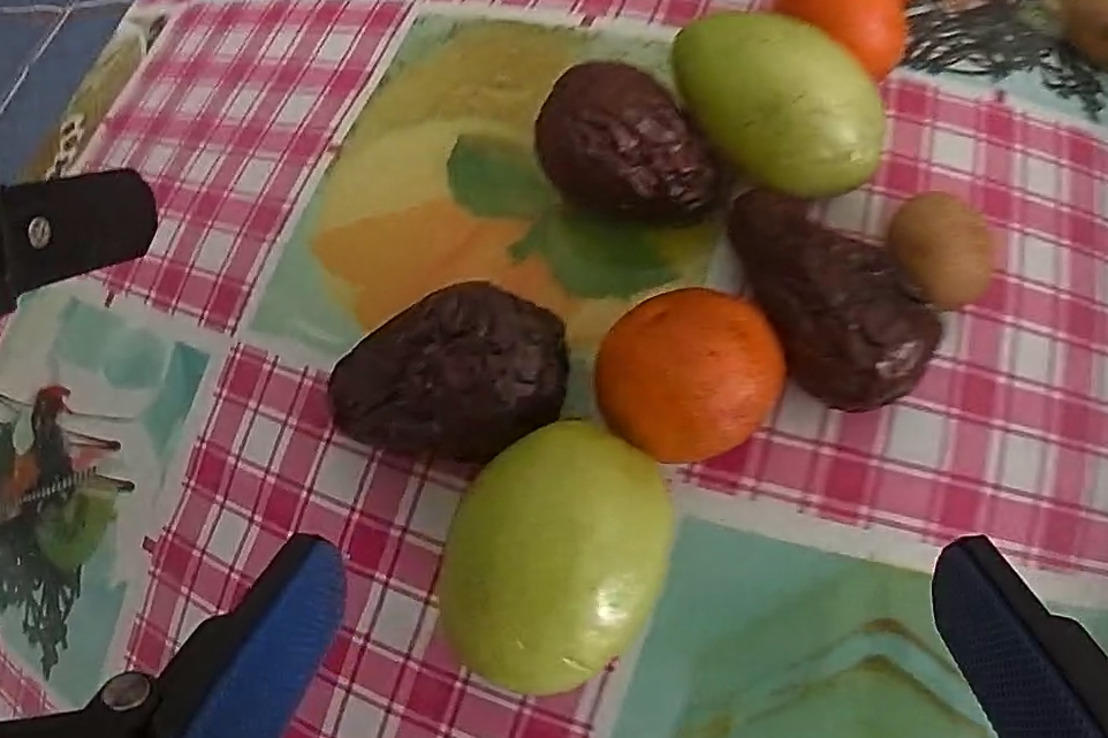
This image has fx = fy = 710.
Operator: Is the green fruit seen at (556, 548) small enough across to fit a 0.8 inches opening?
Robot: No.
